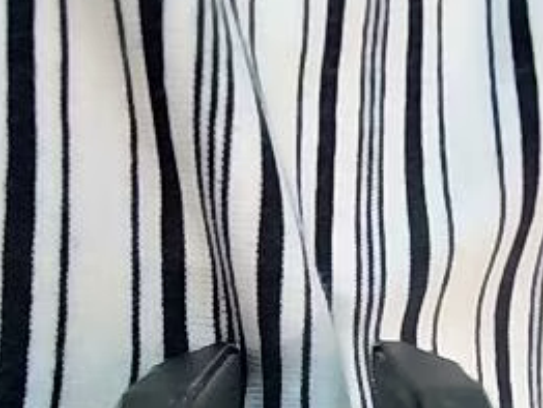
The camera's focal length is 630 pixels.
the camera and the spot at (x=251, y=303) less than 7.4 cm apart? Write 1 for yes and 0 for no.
0
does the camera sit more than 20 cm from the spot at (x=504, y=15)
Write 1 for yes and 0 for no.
0
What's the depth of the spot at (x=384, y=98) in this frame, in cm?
11.2
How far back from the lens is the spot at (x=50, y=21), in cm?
9.5
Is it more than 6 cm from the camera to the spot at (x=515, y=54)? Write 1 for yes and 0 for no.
1
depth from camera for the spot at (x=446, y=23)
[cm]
11.7
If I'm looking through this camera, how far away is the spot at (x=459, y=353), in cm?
11.0
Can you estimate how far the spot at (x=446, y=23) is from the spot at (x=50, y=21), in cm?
6.5
